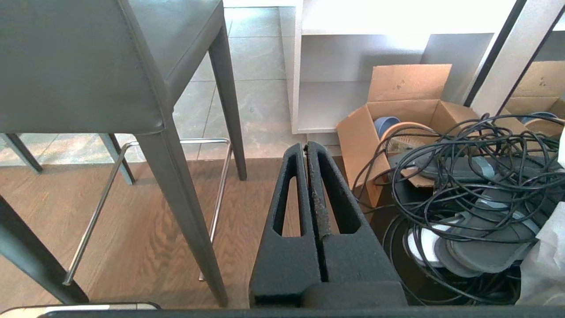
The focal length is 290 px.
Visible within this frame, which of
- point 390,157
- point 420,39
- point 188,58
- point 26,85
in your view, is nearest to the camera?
point 26,85

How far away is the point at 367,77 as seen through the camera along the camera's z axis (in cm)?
120.0

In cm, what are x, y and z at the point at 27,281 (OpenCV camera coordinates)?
(-68.2, 32.3, 73.7)

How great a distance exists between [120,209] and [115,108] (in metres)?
0.730

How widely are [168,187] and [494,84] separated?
886mm

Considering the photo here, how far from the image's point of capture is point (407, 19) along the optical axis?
79.1cm

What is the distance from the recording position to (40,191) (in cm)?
94.7

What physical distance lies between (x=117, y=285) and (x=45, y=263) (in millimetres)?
208

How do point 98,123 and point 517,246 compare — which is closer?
point 98,123

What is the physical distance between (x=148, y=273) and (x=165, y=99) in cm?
62.1

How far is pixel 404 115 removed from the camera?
0.954 meters

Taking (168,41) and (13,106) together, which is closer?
(13,106)

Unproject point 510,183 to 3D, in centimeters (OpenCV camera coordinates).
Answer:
(41.3, 4.5, 51.2)

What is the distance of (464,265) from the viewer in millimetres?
457

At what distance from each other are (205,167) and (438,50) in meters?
0.952

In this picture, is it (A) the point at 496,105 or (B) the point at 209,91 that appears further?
(B) the point at 209,91

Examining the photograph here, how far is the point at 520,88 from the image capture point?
89.9 cm

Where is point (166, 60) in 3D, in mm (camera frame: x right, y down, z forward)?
(-163, -137, 388)

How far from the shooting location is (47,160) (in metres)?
1.053

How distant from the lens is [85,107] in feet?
0.967

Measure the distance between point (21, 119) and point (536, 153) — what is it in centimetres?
90.2

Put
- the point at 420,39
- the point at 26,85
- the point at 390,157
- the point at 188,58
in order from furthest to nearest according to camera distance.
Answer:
the point at 420,39, the point at 390,157, the point at 188,58, the point at 26,85

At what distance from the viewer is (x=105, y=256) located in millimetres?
789
